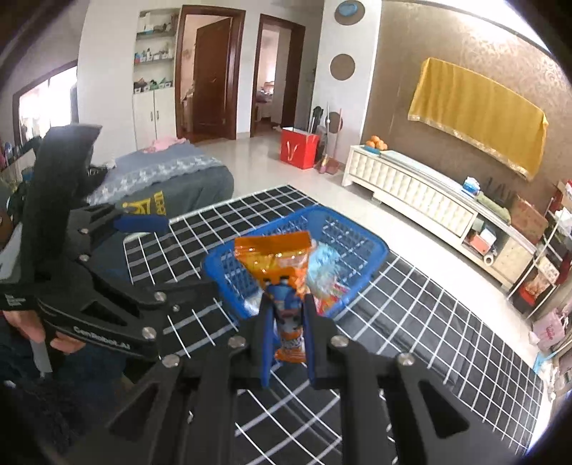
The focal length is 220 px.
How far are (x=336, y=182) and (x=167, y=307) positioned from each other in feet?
6.544

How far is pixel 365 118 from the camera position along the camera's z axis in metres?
1.781

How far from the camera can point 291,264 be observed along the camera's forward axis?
0.295 ft

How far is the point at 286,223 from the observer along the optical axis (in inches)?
14.91

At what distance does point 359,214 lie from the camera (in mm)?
1533

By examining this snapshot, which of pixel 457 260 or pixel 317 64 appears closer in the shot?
pixel 457 260

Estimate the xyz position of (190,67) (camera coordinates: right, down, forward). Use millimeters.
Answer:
(-1610, -2897, 2486)

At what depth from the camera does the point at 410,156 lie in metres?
1.602

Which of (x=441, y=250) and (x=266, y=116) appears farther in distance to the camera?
(x=266, y=116)

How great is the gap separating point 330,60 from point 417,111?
3.578ft

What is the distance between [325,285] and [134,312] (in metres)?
0.342

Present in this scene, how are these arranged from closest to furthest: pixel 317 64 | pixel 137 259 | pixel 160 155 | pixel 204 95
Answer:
pixel 137 259, pixel 160 155, pixel 317 64, pixel 204 95

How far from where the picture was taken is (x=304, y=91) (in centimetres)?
291.4

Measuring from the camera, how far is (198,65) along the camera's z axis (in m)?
2.403

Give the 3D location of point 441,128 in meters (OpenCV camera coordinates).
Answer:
(1.204, -0.887, 1.218)

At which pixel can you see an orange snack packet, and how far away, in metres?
(273, 258), 0.089 metres

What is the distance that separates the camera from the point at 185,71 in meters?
2.469

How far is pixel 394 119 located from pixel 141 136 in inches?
105.29
